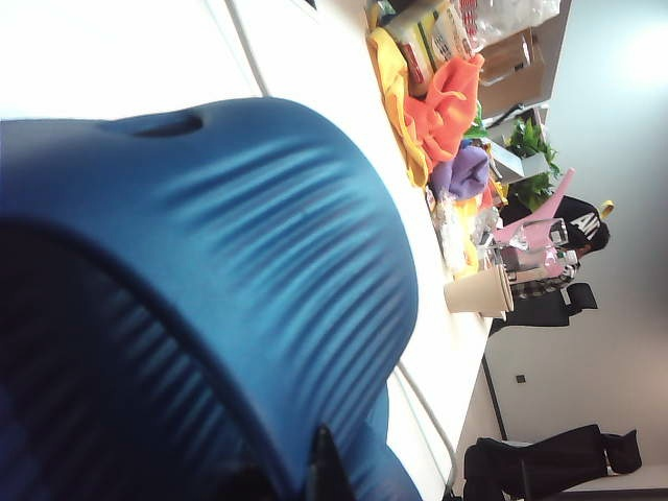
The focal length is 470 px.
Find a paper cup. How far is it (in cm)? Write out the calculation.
Position in the image: (483, 291)
Opposite edges: (446, 298), (509, 287)
Size in pixels = sqrt((509 - 446)^2 + (298 - 287)^2) = 64 px
Actual size ≈ 10.1 cm
Distance = focal length * actual size / size in pixels = 470 * 10.1 / 64 = 74.2 cm
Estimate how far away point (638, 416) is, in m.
3.811
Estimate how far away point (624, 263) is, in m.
3.578
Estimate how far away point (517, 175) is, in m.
1.308
